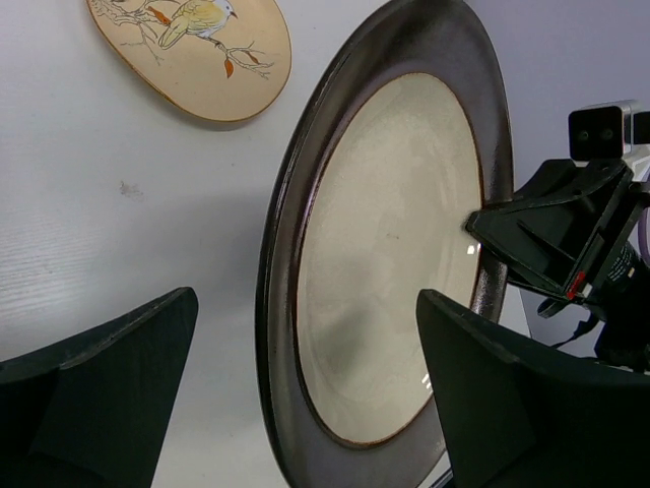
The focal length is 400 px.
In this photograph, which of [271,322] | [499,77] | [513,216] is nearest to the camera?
[271,322]

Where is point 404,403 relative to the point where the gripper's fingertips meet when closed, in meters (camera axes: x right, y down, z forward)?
(0.048, 0.061, 0.052)

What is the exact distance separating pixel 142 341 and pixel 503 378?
8.8cm

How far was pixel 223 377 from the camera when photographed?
0.38 metres

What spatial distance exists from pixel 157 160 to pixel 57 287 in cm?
13.9

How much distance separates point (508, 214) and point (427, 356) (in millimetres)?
146

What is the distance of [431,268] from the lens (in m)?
0.22

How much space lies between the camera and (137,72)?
347mm

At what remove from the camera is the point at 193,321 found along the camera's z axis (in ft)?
0.49

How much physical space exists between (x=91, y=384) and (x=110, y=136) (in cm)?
32.2

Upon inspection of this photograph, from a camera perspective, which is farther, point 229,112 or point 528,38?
point 528,38

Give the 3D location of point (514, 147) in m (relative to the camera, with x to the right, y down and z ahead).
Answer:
(0.364, -0.192, 0.742)

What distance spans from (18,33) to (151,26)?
4.15 inches

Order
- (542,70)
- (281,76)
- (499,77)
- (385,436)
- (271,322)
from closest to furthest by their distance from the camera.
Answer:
1. (271,322)
2. (385,436)
3. (499,77)
4. (281,76)
5. (542,70)

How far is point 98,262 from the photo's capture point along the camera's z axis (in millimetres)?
326

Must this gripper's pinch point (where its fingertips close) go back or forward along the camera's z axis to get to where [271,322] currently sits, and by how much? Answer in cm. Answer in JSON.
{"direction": "back", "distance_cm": 3.9}

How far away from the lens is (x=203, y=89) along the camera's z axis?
391 mm

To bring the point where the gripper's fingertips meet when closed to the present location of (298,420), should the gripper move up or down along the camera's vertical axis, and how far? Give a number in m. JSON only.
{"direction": "down", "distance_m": 0.039}

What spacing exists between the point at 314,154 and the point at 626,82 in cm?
70.9

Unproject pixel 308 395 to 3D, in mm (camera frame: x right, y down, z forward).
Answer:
(-4, 52, 140)

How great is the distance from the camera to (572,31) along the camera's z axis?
63.5 centimetres

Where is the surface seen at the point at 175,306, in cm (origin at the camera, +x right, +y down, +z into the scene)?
(-4.8, 1.8, 12.9)

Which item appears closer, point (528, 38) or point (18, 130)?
point (18, 130)

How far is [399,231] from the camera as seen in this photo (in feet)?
0.63

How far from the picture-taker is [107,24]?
334mm

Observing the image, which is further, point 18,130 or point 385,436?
point 18,130

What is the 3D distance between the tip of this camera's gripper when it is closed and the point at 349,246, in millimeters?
28
